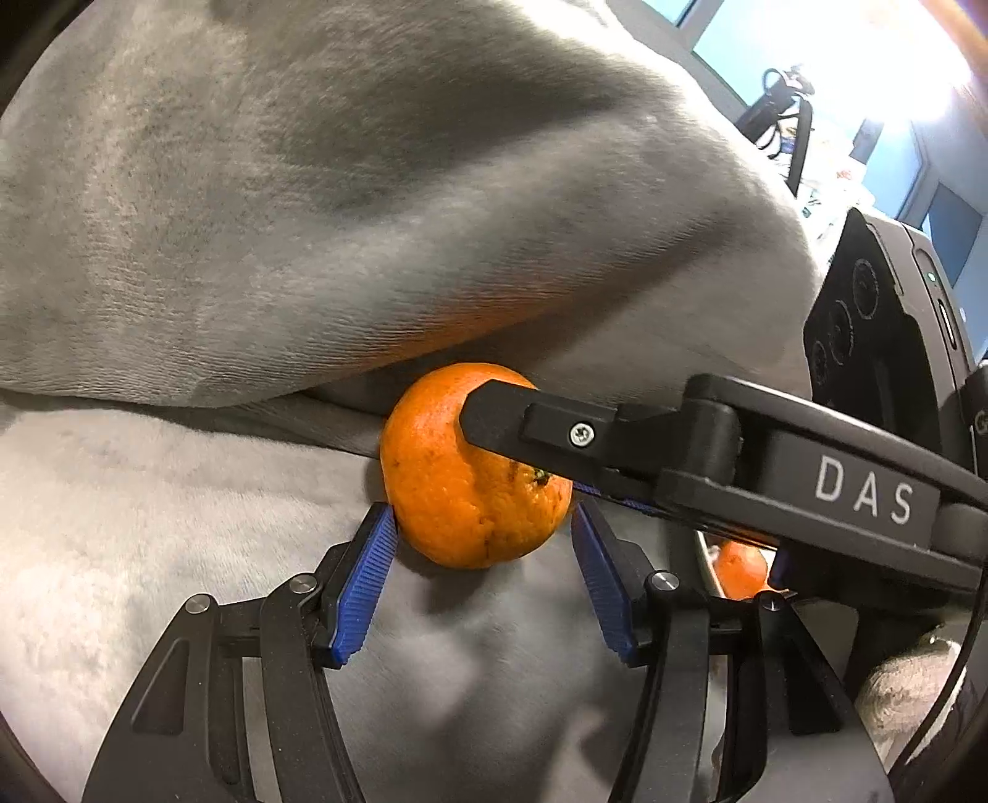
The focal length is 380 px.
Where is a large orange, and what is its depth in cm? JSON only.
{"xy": [468, 506], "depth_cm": 10.8}
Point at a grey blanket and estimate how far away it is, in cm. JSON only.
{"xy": [262, 213], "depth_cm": 8.8}
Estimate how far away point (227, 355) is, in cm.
11.0
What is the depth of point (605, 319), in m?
0.159
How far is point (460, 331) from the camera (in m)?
0.135
